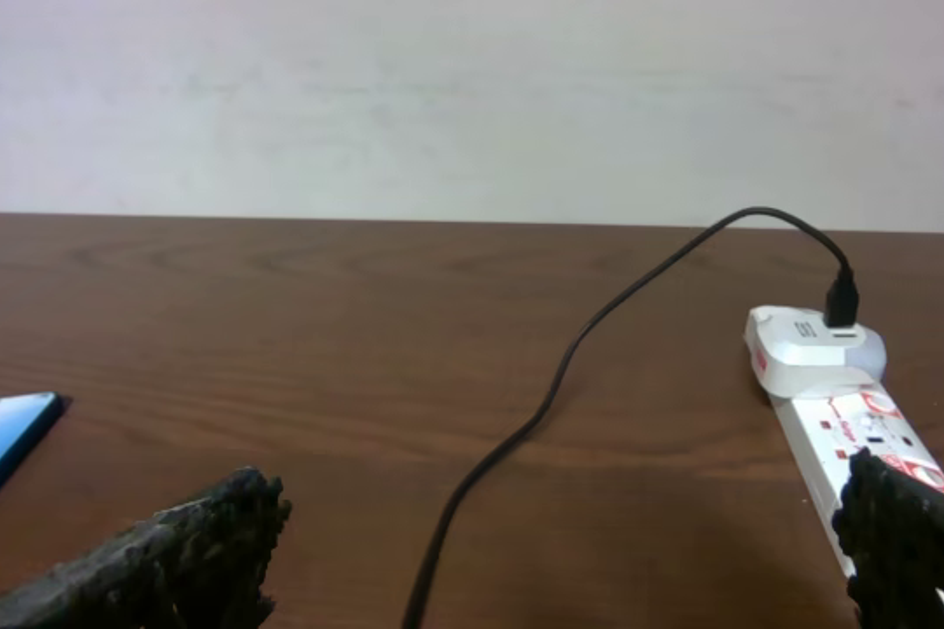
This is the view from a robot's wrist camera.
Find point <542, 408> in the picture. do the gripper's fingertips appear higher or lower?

lower

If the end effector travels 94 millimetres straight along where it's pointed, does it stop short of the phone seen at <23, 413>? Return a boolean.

true

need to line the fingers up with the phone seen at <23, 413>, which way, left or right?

left

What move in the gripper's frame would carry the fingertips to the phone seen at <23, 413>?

left 331 millimetres, down 135 millimetres and forward 222 millimetres

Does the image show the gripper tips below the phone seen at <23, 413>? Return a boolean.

true

